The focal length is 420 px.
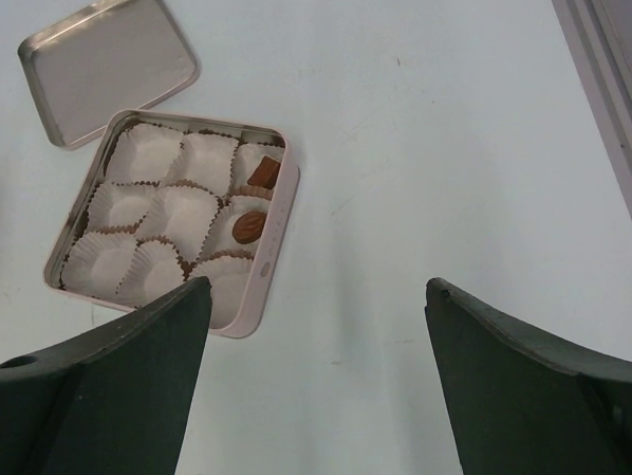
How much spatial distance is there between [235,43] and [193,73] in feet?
0.194

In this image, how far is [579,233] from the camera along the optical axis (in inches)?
13.70

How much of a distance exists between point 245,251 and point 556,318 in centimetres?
26.2

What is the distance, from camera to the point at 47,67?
501mm

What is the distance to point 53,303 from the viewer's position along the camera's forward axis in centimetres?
39.9

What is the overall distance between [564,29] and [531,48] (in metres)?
0.042

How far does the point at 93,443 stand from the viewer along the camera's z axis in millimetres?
74

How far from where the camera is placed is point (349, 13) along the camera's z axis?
0.459 metres

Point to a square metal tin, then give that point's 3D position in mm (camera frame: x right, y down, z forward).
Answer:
(270,267), at (-40, 26, 361)

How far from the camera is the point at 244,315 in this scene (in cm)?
32.8

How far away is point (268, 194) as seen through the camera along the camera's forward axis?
376 mm

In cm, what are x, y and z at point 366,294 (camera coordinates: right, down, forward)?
(4.3, 4.9, 35.8)

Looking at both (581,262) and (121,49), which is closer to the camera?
(581,262)

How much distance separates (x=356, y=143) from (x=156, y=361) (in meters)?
0.337

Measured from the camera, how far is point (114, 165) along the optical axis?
402 mm

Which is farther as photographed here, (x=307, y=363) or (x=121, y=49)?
(x=121, y=49)

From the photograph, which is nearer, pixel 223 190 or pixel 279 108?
pixel 223 190

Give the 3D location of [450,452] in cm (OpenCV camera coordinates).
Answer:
(10.3, 16.4, 31.1)
